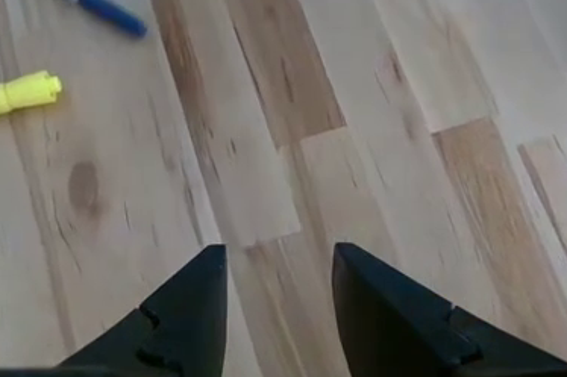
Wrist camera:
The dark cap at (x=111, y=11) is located 24 centimetres from the end effector's fingertips.
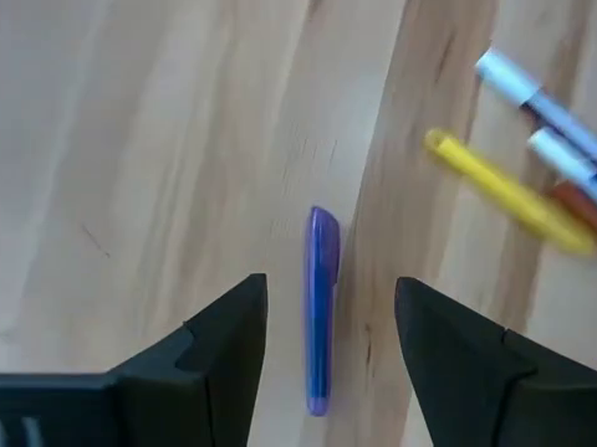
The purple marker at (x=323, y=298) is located 6 centimetres from the end effector's fingertips.
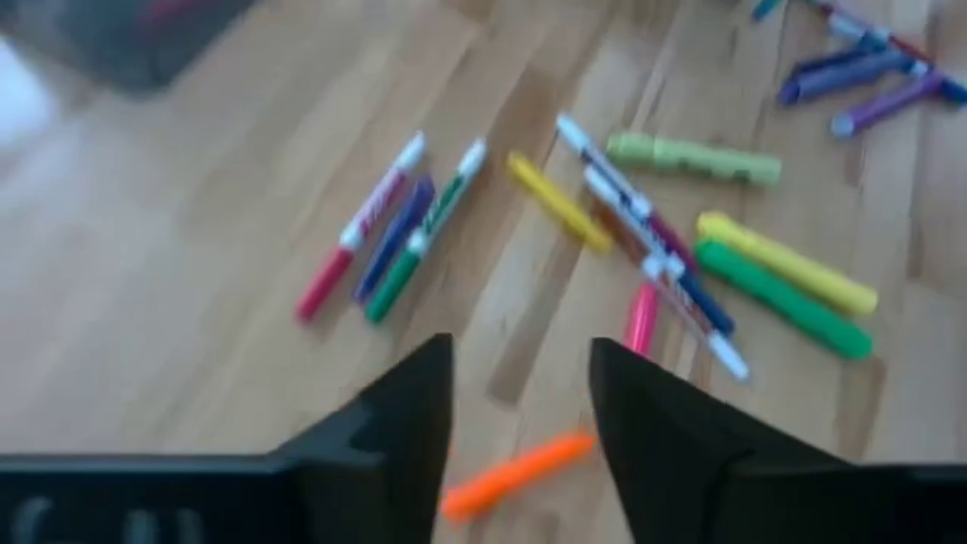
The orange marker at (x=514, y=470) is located 16 centimetres from the end effector's fingertips.
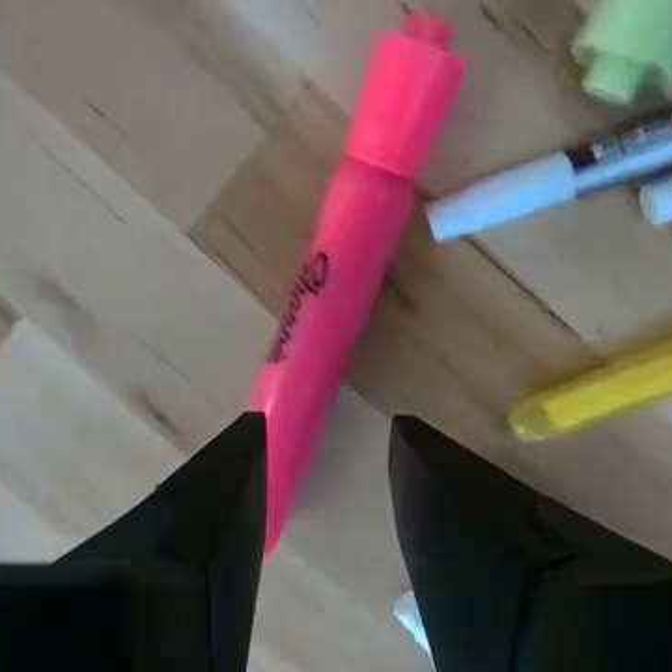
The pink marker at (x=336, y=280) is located 3 centimetres from the end effector's fingertips.
